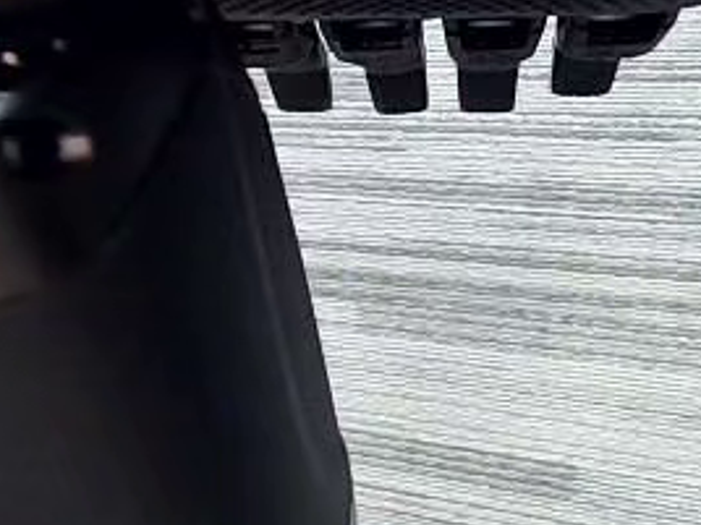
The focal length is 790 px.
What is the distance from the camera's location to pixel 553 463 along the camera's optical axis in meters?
0.580

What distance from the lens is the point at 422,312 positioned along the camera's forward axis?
619 millimetres

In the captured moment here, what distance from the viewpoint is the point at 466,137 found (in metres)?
0.613

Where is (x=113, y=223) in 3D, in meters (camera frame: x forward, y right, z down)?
(0.054, -0.016, -0.003)

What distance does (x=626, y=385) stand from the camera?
0.565 meters

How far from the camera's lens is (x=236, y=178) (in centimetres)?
6.6

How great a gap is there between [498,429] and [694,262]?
18.9 centimetres

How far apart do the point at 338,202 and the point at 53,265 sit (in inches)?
23.55

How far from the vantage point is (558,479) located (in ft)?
1.901

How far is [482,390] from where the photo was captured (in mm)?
600

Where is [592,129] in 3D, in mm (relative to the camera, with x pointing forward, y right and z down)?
(580, 183, -101)

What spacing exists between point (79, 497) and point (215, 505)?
1.1 centimetres

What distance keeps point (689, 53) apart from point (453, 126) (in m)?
0.185

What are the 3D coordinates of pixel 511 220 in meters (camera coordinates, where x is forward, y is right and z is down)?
(0.598, 0.124, -0.032)

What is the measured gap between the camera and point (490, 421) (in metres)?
0.598

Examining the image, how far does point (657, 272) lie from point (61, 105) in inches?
22.21

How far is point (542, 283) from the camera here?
588 millimetres

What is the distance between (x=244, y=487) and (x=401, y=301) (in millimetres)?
562
